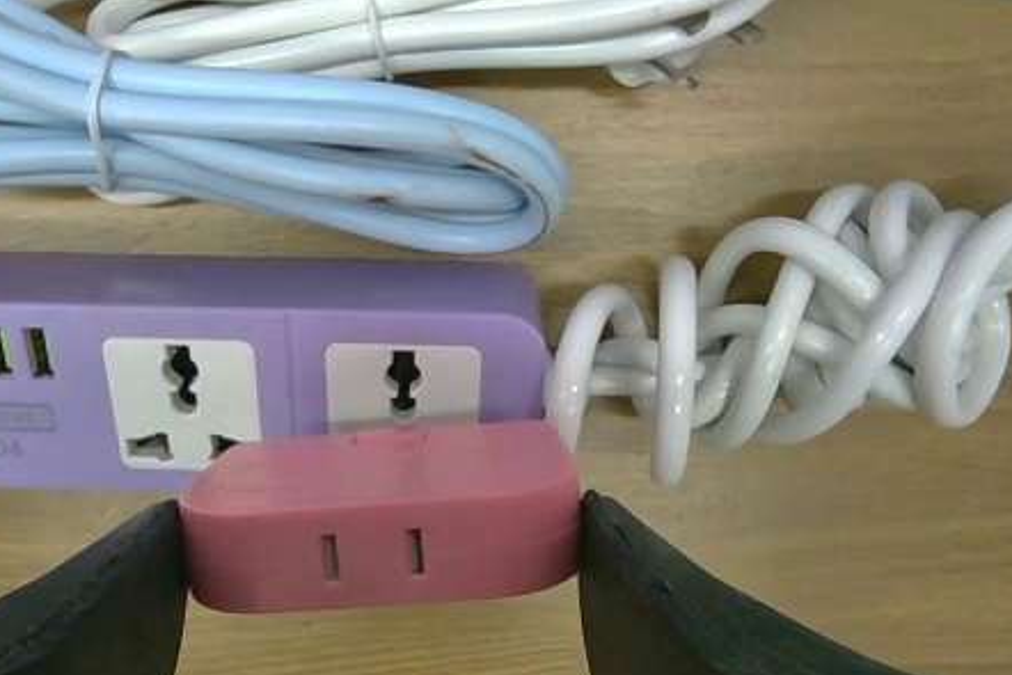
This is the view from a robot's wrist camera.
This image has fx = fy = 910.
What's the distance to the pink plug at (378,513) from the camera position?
approximately 13.6 centimetres
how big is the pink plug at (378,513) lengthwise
approximately 6.1 centimetres
